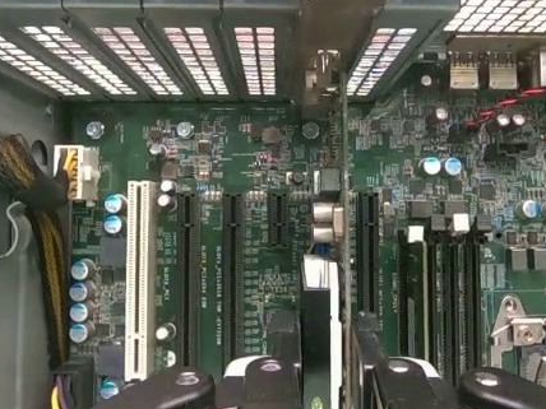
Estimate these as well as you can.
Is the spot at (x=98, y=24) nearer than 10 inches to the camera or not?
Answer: yes
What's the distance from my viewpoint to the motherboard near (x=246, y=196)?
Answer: Roughly 9.1 inches.
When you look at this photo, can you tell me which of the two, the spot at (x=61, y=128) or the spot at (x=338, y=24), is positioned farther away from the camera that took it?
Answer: The spot at (x=61, y=128), it's more distant.
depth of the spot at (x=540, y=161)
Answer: The depth is 9.1 inches.
